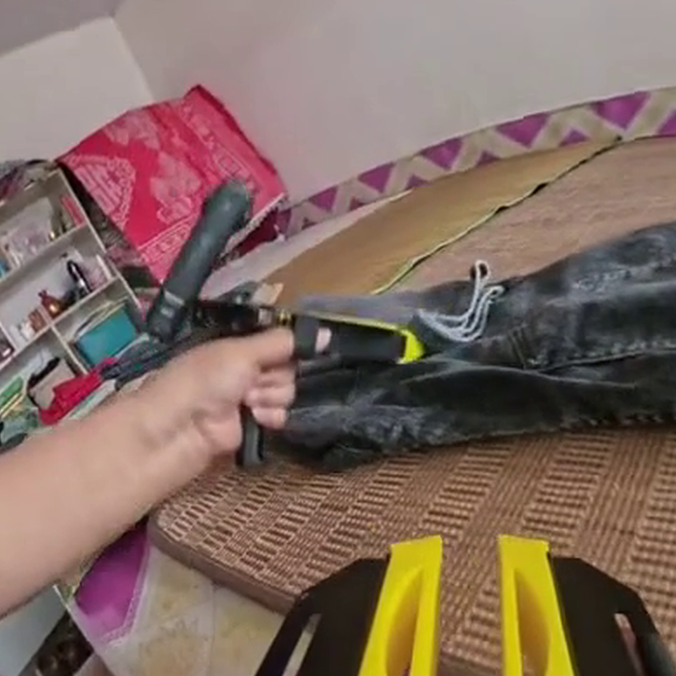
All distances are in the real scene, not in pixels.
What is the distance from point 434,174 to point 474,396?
2.511 m

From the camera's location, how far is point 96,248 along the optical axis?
3.181 metres

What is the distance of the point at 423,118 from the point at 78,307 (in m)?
2.254

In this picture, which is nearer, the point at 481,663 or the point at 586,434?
the point at 481,663

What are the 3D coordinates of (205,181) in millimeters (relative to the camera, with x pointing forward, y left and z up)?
(3291, 863, 1043)

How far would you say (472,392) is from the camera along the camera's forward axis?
1.373 feet

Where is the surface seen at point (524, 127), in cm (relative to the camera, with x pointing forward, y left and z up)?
(227.3, -79.0, 105.7)

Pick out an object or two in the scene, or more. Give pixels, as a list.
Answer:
- jeans (675, 330)

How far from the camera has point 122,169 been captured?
3.082m

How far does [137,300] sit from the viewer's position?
3.293 m

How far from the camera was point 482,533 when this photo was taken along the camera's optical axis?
32.2cm

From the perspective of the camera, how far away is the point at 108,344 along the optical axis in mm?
3216

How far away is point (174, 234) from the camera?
315.7 centimetres

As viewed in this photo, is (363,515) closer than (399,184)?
Yes

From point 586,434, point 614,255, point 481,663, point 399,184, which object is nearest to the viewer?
point 481,663

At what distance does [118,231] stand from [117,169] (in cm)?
41.2

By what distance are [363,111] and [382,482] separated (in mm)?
2792

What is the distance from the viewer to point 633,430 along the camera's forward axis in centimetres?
33.9
